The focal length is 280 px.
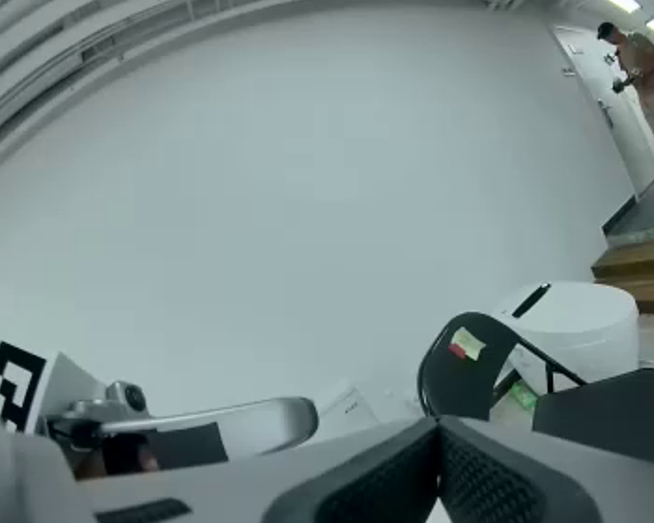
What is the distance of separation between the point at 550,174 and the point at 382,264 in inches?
57.57

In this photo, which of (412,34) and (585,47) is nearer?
(412,34)

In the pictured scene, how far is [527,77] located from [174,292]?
9.089ft

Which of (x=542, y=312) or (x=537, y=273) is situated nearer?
(x=542, y=312)

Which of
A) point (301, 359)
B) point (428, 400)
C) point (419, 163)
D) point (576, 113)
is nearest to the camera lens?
point (428, 400)

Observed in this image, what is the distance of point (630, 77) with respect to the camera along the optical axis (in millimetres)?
1541

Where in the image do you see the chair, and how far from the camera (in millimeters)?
[583,391], 528 millimeters

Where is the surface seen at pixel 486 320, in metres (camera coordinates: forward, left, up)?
(0.698, -0.443, -0.169)

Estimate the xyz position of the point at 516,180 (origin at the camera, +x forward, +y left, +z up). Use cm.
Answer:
(150.5, -117.3, 56.1)

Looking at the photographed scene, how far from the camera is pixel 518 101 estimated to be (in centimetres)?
162.5

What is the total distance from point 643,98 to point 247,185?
3774 mm

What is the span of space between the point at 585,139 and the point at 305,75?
2.329 meters

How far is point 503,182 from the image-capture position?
1.490 m

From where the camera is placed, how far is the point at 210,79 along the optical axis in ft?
4.610

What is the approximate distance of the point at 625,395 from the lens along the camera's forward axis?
15.79 inches

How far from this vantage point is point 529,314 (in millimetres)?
984

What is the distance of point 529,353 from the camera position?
36.56 inches

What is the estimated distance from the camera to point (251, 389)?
1201 mm
